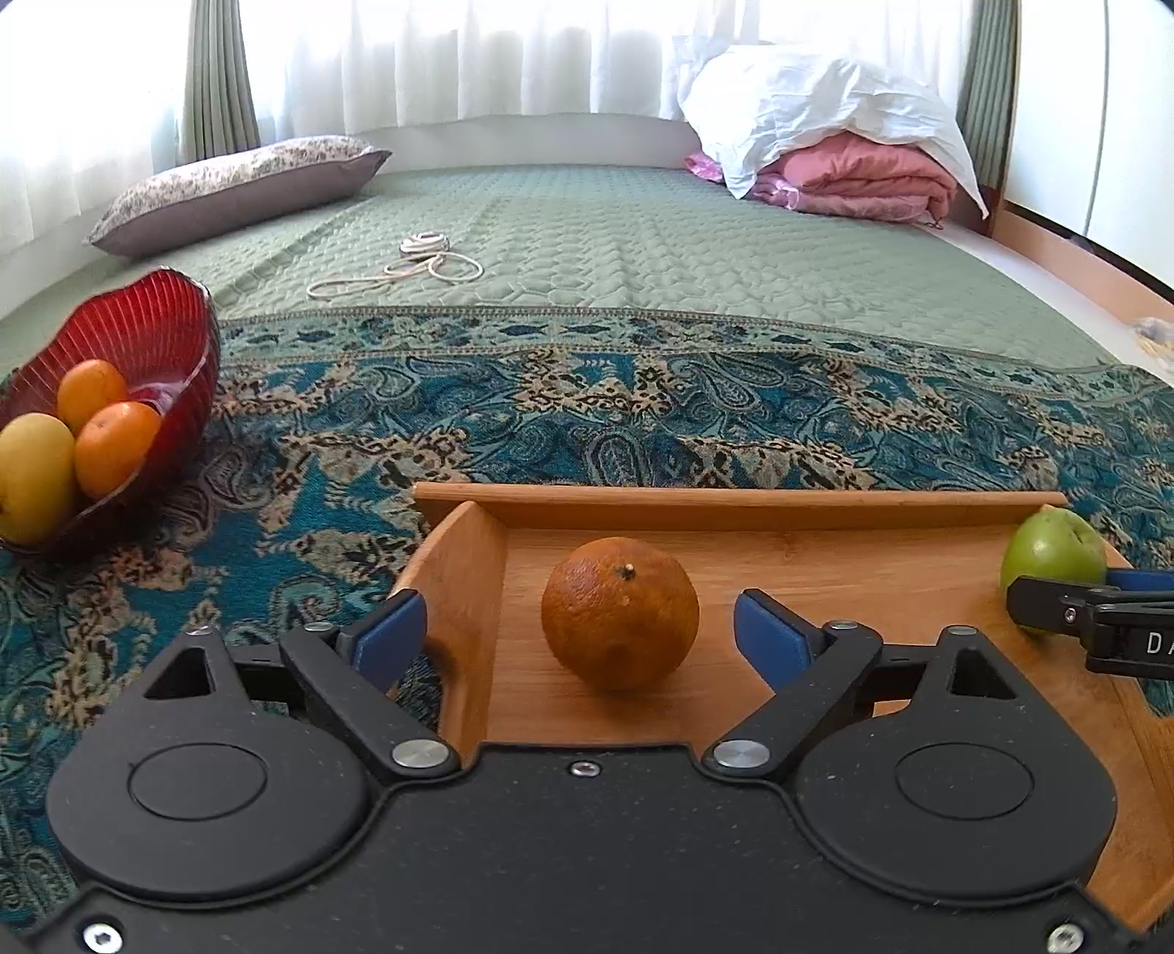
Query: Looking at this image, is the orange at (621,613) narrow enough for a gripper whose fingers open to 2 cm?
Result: No.
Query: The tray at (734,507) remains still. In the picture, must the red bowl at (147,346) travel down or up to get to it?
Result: Down.
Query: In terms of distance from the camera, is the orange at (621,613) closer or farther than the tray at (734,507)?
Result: Closer.
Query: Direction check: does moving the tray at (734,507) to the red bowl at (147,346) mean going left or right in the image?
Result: Left.
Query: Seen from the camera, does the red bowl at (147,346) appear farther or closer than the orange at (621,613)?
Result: Farther.
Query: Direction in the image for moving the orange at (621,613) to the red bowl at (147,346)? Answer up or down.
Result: Up.
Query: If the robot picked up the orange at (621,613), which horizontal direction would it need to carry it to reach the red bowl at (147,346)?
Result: Left.
